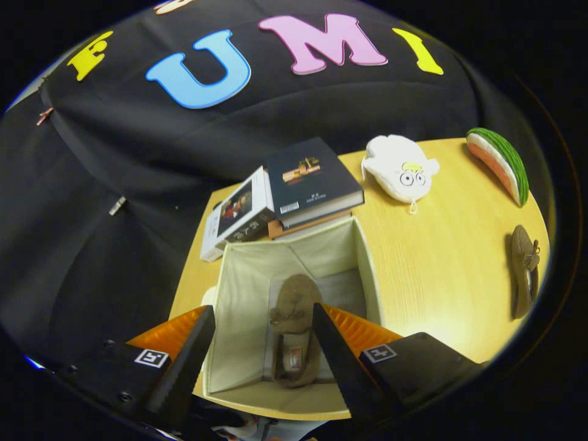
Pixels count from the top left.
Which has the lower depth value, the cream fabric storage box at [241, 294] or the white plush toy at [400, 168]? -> The cream fabric storage box.
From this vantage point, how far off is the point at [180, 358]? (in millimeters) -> About 62 millimeters from the camera.
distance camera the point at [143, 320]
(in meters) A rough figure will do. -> It's 0.60 meters away.
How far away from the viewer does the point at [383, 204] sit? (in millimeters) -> The camera is 457 millimeters from the point at [383, 204].
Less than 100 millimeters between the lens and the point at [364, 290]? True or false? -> false
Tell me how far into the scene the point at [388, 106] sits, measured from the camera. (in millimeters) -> The camera is 555 millimeters from the point at [388, 106].
